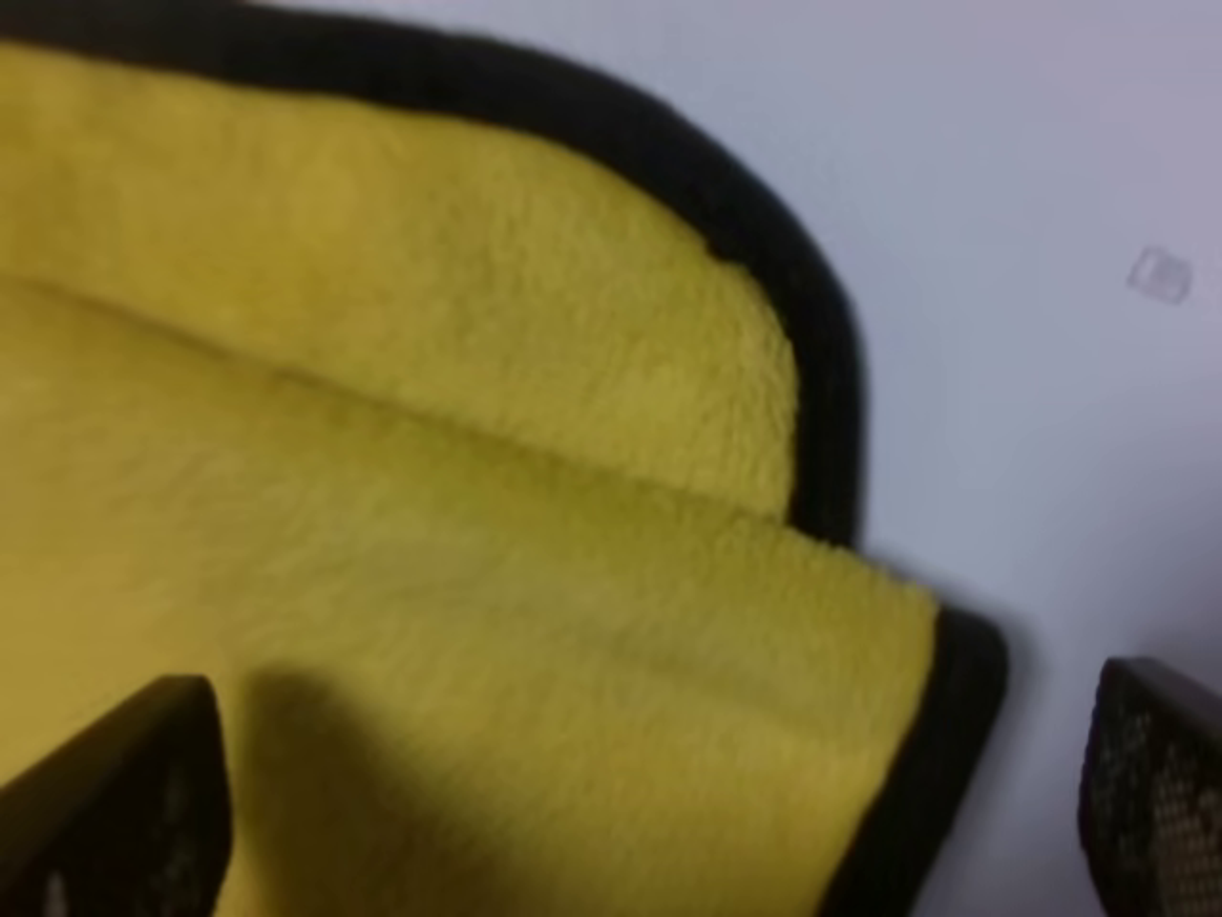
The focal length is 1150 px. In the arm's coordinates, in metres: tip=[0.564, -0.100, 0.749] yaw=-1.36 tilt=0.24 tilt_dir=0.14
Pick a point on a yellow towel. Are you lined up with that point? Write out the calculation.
Yellow towel: at (401, 430)
Spot straight below the gripper: (646, 720)
Gap right in the image ≈ -0.028 m
Gap up in the image ≈ 0.034 m
Image right, in the arm's axes = (cos(yaw), sin(yaw)) = (cos(-1.36), sin(-1.36)) = (0.209, -0.978)
Image up, in the arm's axes = (-sin(yaw), cos(yaw)) = (0.978, 0.209)
Move = gap right * image right + gap up * image up = -0.028 * (0.209, -0.978) + 0.034 * (0.978, 0.209) = (0.027, 0.034) m
New position = tip + move = (0.564, -0.100) + (0.027, 0.034) = (0.591, -0.066) m
Length of the move = sqrt(0.027^2 + 0.034^2) = 0.043 m
Lined up (within 0.02 m)? 0.043 >= 0.02, so no
